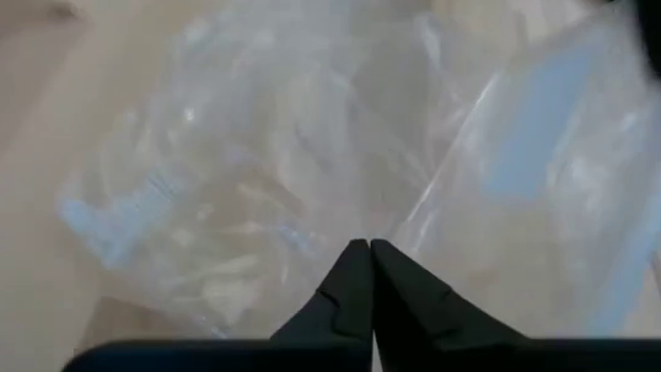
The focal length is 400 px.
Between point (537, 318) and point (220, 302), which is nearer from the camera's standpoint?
point (220, 302)

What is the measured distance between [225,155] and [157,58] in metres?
0.051

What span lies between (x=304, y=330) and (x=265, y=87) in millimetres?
151

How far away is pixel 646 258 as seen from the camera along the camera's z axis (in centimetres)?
30.2

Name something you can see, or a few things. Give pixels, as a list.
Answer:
- clear film (360, 226)

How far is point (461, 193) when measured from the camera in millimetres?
229

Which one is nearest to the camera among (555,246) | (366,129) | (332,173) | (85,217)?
(85,217)

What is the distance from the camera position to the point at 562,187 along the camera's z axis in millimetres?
285

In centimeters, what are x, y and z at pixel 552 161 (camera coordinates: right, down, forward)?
(16.2, -1.8, 29.3)

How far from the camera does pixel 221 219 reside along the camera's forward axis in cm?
15.4

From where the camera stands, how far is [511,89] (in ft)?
1.008

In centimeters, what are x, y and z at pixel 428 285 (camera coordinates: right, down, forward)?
(1.9, 1.9, 7.7)

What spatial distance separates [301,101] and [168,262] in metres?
0.101

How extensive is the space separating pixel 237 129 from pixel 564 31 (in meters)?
0.387

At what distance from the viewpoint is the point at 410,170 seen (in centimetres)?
21.7

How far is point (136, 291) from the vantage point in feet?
0.426

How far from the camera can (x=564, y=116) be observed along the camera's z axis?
0.332m

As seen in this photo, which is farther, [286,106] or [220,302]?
[286,106]
